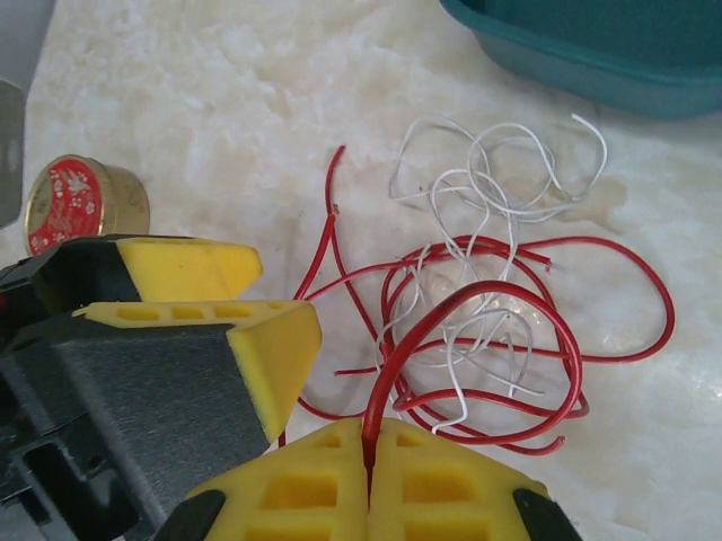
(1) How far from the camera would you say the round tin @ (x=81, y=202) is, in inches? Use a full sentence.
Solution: In this image, the depth of the round tin @ (x=81, y=202) is roughly 12.9 inches.
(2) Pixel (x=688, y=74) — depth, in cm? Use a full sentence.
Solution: Measured from the camera, pixel (x=688, y=74) is 15.1 centimetres away.
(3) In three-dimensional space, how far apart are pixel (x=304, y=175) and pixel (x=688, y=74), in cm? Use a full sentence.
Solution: Pixel (x=688, y=74) lies at a distance from pixel (x=304, y=175) of about 20.9 centimetres.
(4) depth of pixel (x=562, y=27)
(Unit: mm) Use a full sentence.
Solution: Measured from the camera, pixel (x=562, y=27) is 231 millimetres away.
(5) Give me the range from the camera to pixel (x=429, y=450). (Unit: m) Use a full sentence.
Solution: The distance from the camera to pixel (x=429, y=450) is 0.076 metres.
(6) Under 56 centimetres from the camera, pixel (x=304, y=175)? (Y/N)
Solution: Y
